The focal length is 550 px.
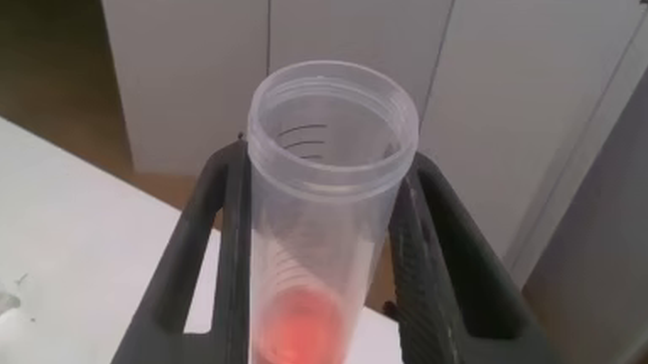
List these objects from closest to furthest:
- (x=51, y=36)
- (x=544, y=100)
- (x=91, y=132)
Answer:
(x=544, y=100), (x=91, y=132), (x=51, y=36)

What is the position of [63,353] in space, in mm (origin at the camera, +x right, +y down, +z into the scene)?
(-215, 141, 431)

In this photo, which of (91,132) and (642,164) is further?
(91,132)

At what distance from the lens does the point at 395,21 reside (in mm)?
1128

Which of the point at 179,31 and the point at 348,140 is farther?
the point at 179,31

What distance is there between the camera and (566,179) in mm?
841

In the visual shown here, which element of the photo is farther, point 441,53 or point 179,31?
point 179,31

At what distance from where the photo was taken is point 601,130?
775mm

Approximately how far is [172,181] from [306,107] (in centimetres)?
159.0

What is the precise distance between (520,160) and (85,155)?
1.376 meters

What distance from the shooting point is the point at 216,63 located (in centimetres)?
136.4

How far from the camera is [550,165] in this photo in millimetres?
843

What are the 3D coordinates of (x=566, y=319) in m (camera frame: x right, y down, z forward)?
(0.529, 0.303, 1.252)

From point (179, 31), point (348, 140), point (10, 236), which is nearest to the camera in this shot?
point (348, 140)

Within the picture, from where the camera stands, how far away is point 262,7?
1252 millimetres

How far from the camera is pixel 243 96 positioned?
1.418 m

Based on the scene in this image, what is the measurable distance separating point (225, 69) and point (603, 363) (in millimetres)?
1072

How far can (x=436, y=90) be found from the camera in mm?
1164

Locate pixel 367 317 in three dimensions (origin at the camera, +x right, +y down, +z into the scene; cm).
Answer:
(3.6, 11.9, 48.3)

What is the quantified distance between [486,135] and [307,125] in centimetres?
93.6

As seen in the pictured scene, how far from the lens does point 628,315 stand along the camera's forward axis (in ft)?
3.578

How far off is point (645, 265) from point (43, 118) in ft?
5.988

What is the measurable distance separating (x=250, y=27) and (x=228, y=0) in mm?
80
